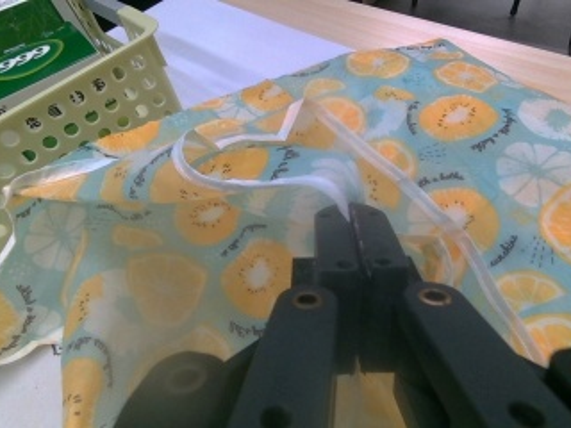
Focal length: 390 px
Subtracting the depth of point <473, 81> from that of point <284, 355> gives -21.1 centimetres.
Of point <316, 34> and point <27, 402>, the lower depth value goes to point <27, 402>.
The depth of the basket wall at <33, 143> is 24.5 centimetres.
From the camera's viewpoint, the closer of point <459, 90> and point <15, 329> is point <15, 329>.
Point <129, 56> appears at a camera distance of 25.4 centimetres.
